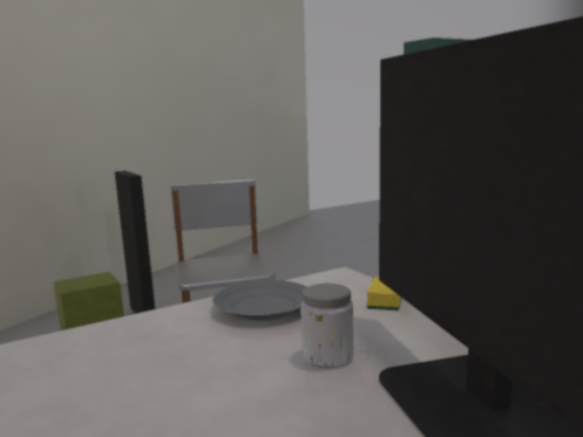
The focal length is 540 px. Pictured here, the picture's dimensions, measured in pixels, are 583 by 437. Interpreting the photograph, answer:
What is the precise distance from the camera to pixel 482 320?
1.953 feet

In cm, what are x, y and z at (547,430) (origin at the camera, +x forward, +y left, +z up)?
(56.6, -27.6, -22.9)

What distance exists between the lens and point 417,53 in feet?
2.301

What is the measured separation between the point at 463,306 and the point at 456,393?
11.1 cm

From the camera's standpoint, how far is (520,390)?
64.8cm

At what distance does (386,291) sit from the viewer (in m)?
0.948

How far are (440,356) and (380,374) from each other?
4.57 inches

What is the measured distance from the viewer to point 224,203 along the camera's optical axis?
2.742 metres

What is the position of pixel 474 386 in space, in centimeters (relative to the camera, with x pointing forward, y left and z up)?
(64.0, -22.2, -20.3)

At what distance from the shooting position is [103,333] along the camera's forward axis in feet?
2.934

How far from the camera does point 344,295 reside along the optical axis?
731 millimetres

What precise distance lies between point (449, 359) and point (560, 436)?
0.195 m

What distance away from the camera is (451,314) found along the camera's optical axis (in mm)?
663

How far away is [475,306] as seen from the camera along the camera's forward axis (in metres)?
0.607

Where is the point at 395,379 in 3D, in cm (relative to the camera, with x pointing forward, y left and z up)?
(68.8, -13.6, -20.9)
